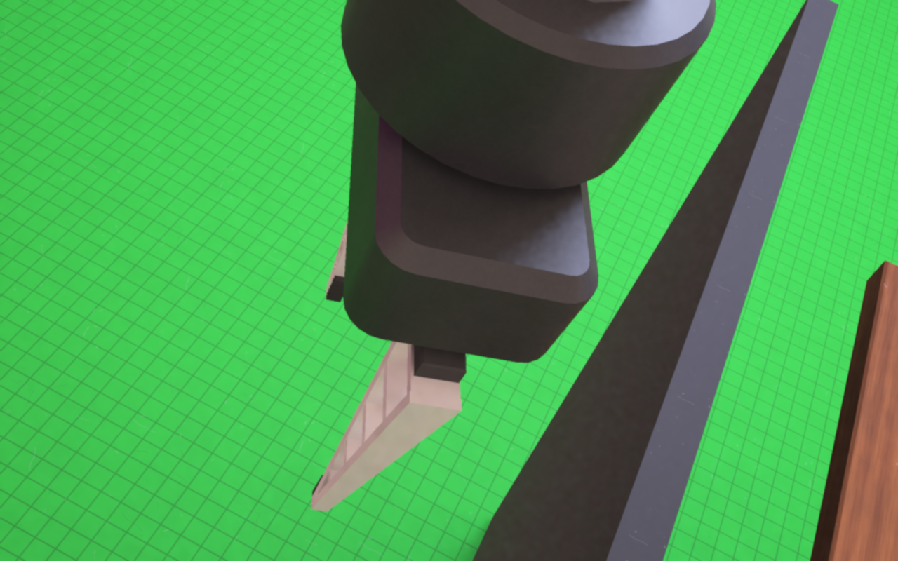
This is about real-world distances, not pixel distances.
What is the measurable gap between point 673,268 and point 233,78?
1204 millimetres

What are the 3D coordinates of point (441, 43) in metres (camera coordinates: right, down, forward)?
(-0.001, -0.045, 0.187)

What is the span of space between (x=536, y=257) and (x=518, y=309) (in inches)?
0.47

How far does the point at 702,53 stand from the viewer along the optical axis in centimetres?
204.4

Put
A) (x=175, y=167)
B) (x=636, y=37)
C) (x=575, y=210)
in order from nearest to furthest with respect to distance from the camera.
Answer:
(x=636, y=37) → (x=575, y=210) → (x=175, y=167)

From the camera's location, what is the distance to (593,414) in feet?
2.238

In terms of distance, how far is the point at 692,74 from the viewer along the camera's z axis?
1.991 m

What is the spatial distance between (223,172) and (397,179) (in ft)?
4.572

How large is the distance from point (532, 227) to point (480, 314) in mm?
21

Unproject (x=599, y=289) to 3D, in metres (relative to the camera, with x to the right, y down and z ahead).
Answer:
(0.239, 0.015, 1.577)

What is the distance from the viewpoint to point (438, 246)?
0.649 ft

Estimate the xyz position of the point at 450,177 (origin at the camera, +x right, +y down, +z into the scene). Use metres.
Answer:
(0.000, -0.022, 0.209)

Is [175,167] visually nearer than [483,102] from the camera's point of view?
No

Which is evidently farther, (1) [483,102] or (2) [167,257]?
(2) [167,257]

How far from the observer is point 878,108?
81.40 inches

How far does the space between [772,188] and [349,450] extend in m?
0.329

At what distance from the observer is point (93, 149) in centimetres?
151.7

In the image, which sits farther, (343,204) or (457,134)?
(343,204)

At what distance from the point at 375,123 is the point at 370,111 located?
1.1 cm

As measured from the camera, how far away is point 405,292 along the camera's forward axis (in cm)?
20.2

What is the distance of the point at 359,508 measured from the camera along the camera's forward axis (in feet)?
4.117

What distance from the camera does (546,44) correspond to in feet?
0.590

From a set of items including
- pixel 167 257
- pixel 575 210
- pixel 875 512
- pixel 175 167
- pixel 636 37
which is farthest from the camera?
pixel 175 167
